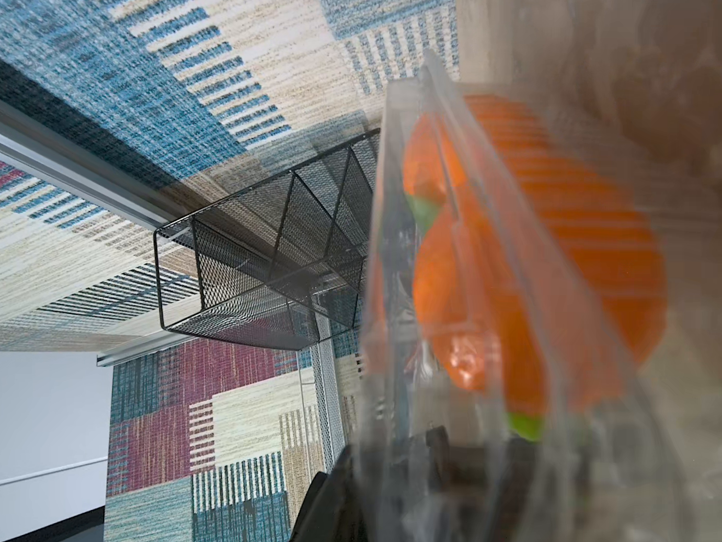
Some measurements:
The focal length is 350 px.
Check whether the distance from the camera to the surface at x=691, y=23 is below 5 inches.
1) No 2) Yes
2)
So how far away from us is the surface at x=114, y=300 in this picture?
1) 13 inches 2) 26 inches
2)
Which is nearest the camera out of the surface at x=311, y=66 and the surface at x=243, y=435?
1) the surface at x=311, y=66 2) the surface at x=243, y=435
1)
